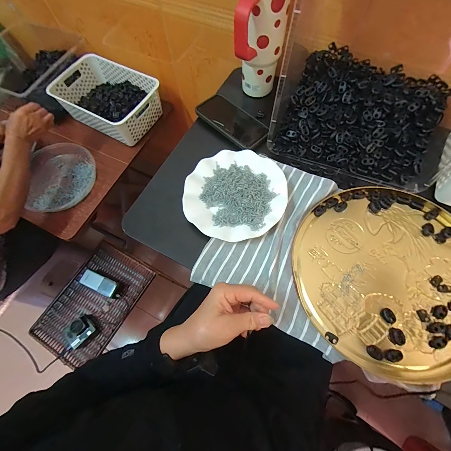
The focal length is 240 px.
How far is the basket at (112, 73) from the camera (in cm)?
79.7
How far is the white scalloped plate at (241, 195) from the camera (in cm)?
44.0
